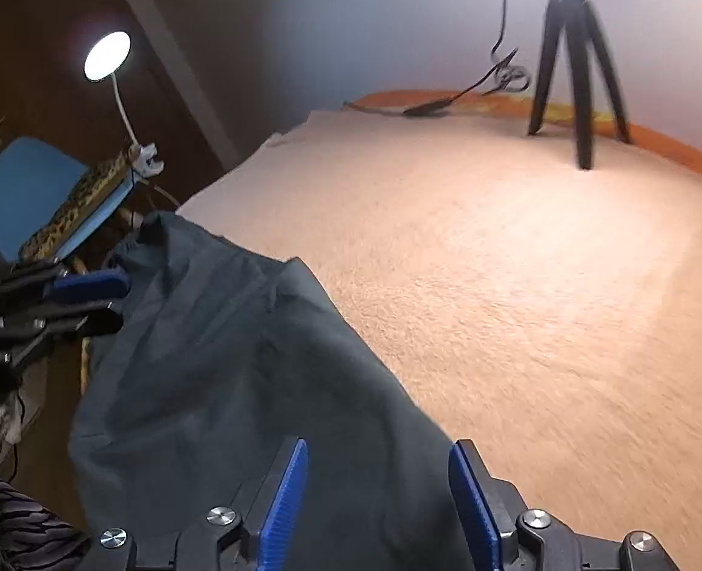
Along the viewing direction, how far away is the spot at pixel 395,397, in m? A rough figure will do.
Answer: Around 0.18 m
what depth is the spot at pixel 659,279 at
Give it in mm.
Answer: Around 175 mm
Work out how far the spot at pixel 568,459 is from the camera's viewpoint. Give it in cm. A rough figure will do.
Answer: Around 14 cm
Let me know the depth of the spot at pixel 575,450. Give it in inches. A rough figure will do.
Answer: Around 5 in
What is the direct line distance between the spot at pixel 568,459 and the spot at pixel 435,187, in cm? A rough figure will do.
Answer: Around 23 cm
